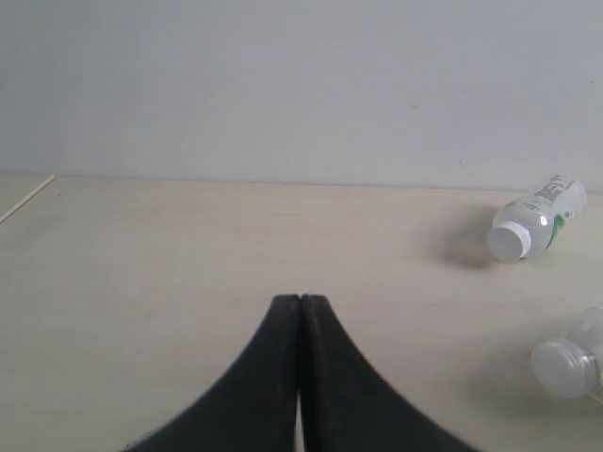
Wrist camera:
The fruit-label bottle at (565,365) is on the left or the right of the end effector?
right
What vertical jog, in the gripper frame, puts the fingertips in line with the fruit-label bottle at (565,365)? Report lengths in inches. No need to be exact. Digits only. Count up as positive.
-6
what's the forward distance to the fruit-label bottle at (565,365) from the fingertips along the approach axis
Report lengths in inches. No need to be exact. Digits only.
7
